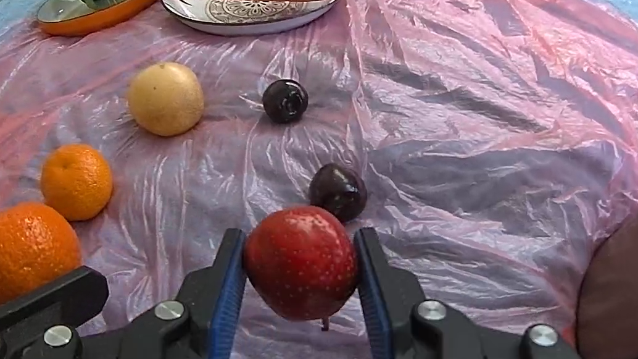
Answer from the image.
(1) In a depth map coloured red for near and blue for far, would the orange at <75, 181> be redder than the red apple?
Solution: No
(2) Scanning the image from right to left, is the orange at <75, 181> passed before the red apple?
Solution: No
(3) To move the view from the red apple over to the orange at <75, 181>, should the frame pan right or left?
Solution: Left
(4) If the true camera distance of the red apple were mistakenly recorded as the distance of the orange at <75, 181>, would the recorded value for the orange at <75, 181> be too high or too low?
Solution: Too low
